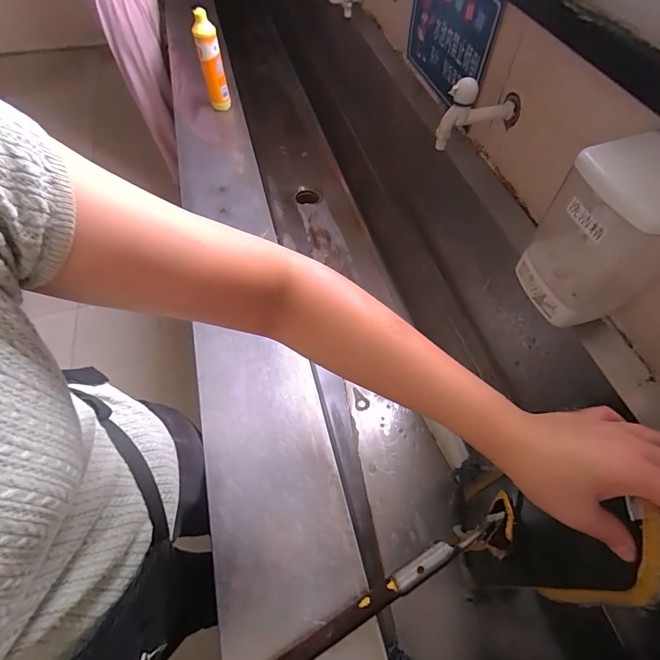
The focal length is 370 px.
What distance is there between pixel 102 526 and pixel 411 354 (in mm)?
300

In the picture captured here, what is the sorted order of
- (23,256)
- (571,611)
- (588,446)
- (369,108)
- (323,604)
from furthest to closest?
1. (369,108)
2. (571,611)
3. (323,604)
4. (588,446)
5. (23,256)

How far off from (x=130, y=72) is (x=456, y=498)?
1.831 m

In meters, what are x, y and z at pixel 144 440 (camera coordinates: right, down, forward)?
(-0.207, 0.124, 0.443)

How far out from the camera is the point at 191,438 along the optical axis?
580mm

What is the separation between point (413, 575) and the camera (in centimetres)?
48.4

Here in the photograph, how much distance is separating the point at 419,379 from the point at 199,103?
1.663m

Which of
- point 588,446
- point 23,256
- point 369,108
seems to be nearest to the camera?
point 23,256

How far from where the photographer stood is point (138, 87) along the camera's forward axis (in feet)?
4.895

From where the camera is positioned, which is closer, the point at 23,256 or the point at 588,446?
the point at 23,256

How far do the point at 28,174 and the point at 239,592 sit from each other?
0.557 meters

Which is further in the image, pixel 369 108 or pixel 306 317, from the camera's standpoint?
pixel 369 108

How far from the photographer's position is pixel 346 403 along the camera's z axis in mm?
879

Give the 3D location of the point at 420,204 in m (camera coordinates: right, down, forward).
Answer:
(0.254, -0.346, 0.986)

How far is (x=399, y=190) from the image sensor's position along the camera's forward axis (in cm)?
105.7

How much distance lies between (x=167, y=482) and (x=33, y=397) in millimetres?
269

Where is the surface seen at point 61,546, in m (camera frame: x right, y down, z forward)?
(-0.186, 0.151, 0.282)

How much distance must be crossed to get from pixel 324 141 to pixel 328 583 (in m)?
1.383

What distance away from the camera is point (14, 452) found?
0.196m

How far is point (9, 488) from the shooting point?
0.193 metres

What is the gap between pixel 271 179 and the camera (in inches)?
49.22

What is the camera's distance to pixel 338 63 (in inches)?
47.69

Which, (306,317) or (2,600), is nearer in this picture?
(2,600)
